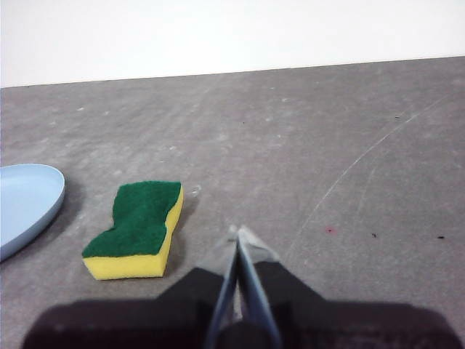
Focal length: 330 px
Query: L/R offset to the sponge at pixel <138, 226> from the tips, in millimeters? Answer in a sentence.
Result: Measured sideways from the fingers, the position of the sponge at pixel <138, 226> is 90 mm left.
Query: In this image, how far are the gripper's fingertips from the plate at pixel <29, 203>, in millimeters? Answer in a sentence.
Result: Measured from the fingertips, the plate at pixel <29, 203> is 368 mm away.
Query: Along the tool's pointing axis, how far past the tip is the sponge at pixel <138, 226>, in millimeters? Answer in a sentence.
Result: Looking down the gripper's axis, the fingertips are behind the sponge at pixel <138, 226> by 143 mm.
